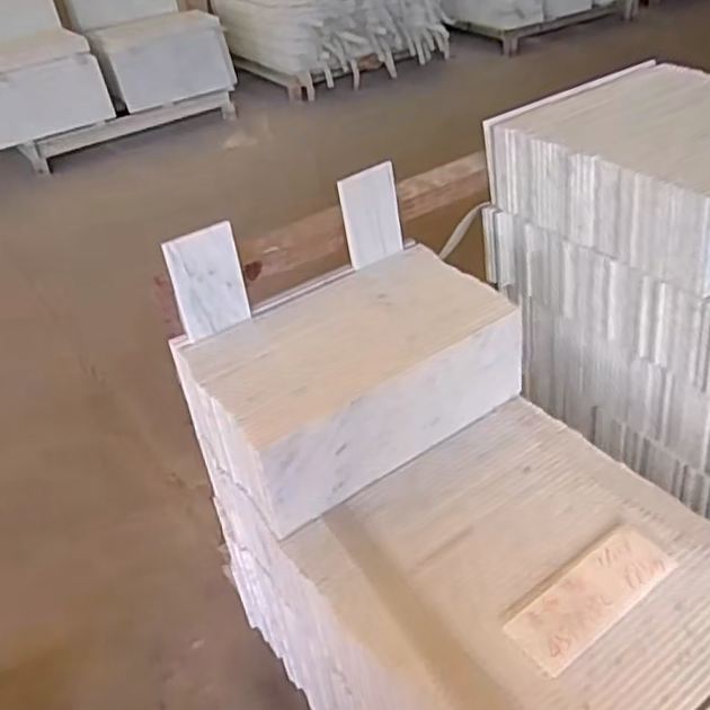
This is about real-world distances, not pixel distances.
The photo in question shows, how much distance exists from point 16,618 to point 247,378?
1227 mm

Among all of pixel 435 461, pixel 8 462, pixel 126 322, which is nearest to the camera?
pixel 435 461

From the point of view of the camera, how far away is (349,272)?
1.19m

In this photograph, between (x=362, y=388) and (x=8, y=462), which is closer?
(x=362, y=388)

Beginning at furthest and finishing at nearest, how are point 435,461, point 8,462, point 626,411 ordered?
point 8,462 → point 626,411 → point 435,461

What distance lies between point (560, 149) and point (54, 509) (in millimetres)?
1600

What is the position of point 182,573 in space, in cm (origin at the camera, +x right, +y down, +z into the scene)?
(-48.2, 60.8, 202.5)

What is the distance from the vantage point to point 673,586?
869mm

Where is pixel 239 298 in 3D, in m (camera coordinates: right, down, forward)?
(-0.170, -0.084, 1.068)

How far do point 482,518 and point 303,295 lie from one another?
0.44 m

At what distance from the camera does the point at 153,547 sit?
2047 millimetres

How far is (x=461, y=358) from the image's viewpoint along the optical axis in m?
1.05

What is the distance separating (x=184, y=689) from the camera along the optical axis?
4.463 ft

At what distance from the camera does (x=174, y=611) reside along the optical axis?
1.98m

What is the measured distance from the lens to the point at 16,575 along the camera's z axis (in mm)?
1850

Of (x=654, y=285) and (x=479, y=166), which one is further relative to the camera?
(x=479, y=166)

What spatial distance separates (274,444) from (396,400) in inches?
8.04

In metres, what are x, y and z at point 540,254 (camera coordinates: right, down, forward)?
(0.331, -0.180, 1.297)

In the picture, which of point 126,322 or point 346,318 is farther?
point 126,322

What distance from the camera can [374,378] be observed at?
100.0cm

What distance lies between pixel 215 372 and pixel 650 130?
824 millimetres

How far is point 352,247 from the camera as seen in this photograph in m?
1.16

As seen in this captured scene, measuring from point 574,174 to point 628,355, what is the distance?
1.048 ft
